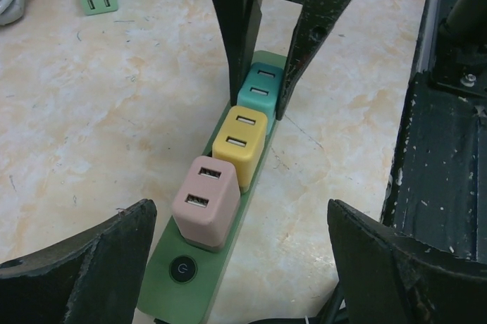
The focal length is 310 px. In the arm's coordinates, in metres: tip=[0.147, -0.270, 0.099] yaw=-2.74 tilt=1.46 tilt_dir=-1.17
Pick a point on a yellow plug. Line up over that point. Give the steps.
Yellow plug: at (238, 144)
Spot straight below the gripper: (243, 261)
Offset right in the image ≈ -0.001 m
Offset up in the image ≈ 0.045 m
Image right, in the arm's axes = (cos(yaw), sin(yaw)) = (cos(-2.74), sin(-2.74)) = (-0.920, -0.391)
Image up, in the arm's axes = (-sin(yaw), cos(yaw)) = (0.391, -0.920)
Move = offset right * image right + offset up * image up = -0.001 * (-0.920, -0.391) + 0.045 * (0.391, -0.920) = (0.019, -0.041) m
New position = tip + move = (0.147, -0.270) + (0.019, -0.041) = (0.166, -0.311) m
Distance to move = sqrt(0.019^2 + (-0.041)^2) = 0.045 m
Lined up already (within 0.02 m)? 0.045 >= 0.02, so no
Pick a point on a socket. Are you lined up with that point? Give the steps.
Socket: at (176, 300)
Spot straight below the gripper: (243, 261)
Offset right in the image ≈ -0.039 m
Offset up in the image ≈ -0.032 m
Image right, in the arm's axes = (cos(yaw), sin(yaw)) = (cos(-2.74), sin(-2.74)) = (-0.920, -0.391)
Image up, in the arm's axes = (-sin(yaw), cos(yaw)) = (0.391, -0.920)
Move = offset right * image right + offset up * image up = -0.039 * (-0.920, -0.391) + (-0.032) * (0.391, -0.920) = (0.023, 0.045) m
New position = tip + move = (0.147, -0.270) + (0.023, 0.045) = (0.170, -0.225) m
Distance to move = sqrt(0.023^2 + 0.045^2) = 0.051 m
Lined up (within 0.02 m)? 0.051 >= 0.02, so no
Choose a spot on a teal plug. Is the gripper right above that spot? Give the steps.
Teal plug: at (256, 96)
Spot straight below the gripper: (243, 261)
Offset right in the image ≈ 0.010 m
Offset up in the image ≈ 0.084 m
Image right, in the arm's axes = (cos(yaw), sin(yaw)) = (cos(-2.74), sin(-2.74)) = (-0.920, -0.391)
Image up, in the arm's axes = (-sin(yaw), cos(yaw)) = (0.391, -0.920)
Move = offset right * image right + offset up * image up = 0.010 * (-0.920, -0.391) + 0.084 * (0.391, -0.920) = (0.024, -0.081) m
New position = tip + move = (0.147, -0.270) + (0.024, -0.081) = (0.171, -0.351) m
Distance to move = sqrt(0.024^2 + (-0.081)^2) = 0.084 m
Lined up (within 0.02 m)? 0.084 >= 0.02, so no
